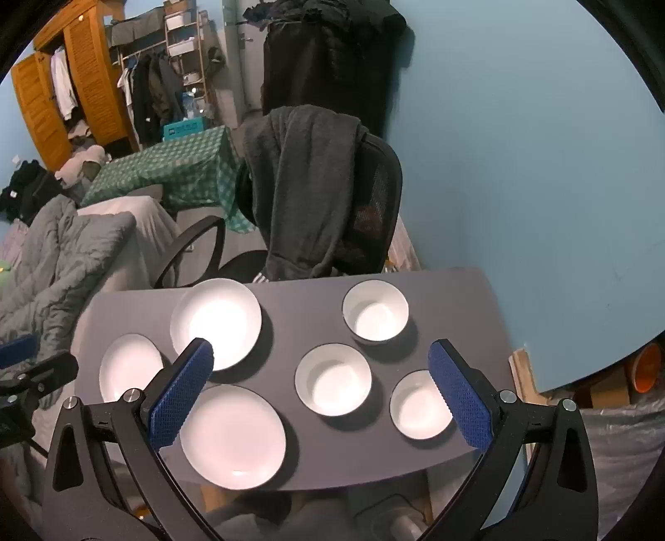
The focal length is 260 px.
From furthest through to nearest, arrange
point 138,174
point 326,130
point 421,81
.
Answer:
point 138,174
point 421,81
point 326,130

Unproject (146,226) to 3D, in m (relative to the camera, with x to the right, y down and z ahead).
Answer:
(-0.798, -0.200, 0.957)

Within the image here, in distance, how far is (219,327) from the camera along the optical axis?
0.404 m

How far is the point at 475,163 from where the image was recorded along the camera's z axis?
1.518 feet

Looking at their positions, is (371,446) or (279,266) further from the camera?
(279,266)

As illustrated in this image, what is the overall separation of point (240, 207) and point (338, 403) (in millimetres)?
529

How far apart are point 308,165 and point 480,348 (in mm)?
502

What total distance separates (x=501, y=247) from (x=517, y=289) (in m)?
0.092

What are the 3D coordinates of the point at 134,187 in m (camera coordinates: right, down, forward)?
(-1.168, -0.516, 1.221)

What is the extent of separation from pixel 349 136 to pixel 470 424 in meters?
0.484

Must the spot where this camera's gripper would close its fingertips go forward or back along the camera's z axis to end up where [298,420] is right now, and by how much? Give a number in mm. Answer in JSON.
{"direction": "forward", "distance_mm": 211}

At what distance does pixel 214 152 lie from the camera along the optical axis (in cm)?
126.4

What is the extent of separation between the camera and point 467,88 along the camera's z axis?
399 millimetres

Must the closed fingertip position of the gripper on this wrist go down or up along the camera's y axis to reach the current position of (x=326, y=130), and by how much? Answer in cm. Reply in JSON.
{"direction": "up", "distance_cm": 31.1}

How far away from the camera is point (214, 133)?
4.594 ft

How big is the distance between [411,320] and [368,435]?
0.212 metres

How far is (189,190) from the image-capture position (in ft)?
4.525

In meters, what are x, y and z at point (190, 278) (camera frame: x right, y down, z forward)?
(-0.685, 0.039, 1.222)

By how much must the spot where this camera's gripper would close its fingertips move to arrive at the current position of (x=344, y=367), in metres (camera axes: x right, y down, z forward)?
(0.034, 0.112, 0.247)

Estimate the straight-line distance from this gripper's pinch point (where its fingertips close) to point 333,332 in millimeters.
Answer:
302

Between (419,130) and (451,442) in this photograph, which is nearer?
(451,442)

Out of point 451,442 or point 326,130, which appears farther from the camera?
point 326,130

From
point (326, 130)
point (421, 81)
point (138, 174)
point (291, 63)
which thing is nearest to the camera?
point (326, 130)

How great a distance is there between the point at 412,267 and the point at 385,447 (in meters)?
0.675

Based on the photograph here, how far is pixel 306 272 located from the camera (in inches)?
26.96

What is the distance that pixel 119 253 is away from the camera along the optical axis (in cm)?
77.8

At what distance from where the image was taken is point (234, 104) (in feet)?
6.174
